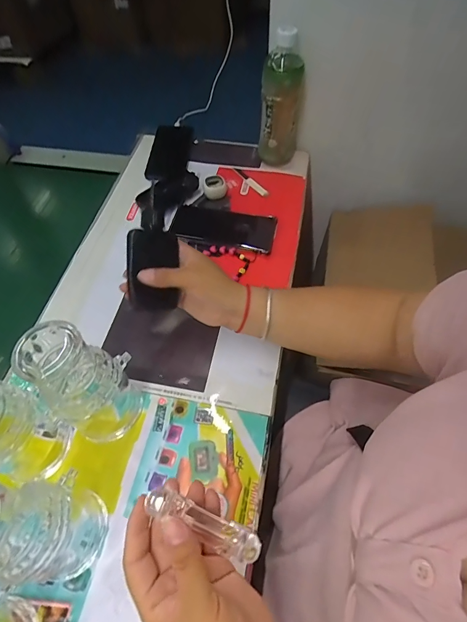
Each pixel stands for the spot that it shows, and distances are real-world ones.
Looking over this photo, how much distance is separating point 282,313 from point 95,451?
0.860 feet

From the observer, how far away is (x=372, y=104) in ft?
1.634

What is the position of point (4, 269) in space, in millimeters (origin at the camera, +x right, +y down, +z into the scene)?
(-561, -102, 894)

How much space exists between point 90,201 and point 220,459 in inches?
27.28

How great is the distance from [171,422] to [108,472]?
8.5cm

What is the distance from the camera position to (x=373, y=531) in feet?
0.886

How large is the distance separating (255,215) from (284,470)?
395 mm

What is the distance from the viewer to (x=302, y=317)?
0.415m

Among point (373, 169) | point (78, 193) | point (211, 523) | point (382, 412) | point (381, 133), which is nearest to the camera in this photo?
point (211, 523)

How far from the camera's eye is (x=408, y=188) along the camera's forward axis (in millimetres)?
678

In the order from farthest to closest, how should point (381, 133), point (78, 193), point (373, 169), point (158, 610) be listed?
point (78, 193) > point (373, 169) > point (381, 133) > point (158, 610)

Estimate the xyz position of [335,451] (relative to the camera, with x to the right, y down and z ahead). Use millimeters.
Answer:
(134, 185, 482)

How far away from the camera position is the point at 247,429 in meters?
0.424

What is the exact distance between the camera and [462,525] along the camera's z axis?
0.223 meters

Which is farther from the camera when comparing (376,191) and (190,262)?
(376,191)

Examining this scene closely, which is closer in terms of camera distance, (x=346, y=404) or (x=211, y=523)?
(x=211, y=523)

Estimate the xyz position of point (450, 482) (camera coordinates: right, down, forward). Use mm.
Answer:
(141, 111, 237)

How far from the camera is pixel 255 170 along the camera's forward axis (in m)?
0.665

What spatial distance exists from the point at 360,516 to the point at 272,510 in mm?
228

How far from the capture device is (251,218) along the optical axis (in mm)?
596

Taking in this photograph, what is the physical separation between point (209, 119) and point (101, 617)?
1120 millimetres

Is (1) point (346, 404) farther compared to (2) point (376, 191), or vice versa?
(2) point (376, 191)

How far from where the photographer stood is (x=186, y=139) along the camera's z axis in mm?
707
